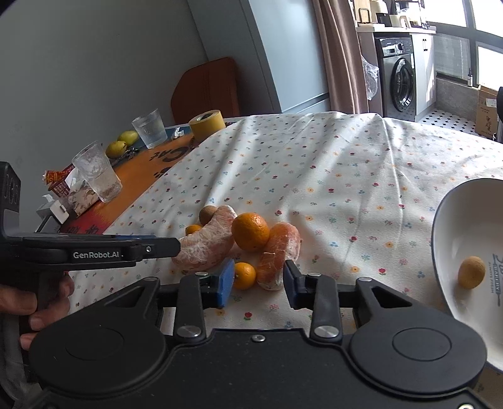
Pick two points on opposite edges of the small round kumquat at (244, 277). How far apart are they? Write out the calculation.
Actual size ~ 2.5 cm
Edges: (244, 290), (245, 262)
Size in pixels = sqrt((245 - 244)**2 + (290 - 262)**2) = 28 px
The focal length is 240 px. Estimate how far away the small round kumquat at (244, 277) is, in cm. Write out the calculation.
Distance from the camera = focal length * actual size / size in pixels = 240 * 2.5 / 28 = 21.4 cm
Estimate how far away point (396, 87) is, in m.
1.299
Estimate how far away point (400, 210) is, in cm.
21.8
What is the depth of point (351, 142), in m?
0.343
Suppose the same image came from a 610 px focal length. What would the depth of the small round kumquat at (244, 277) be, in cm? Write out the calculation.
Distance from the camera = focal length * actual size / size in pixels = 610 * 2.5 / 28 = 54.5 cm
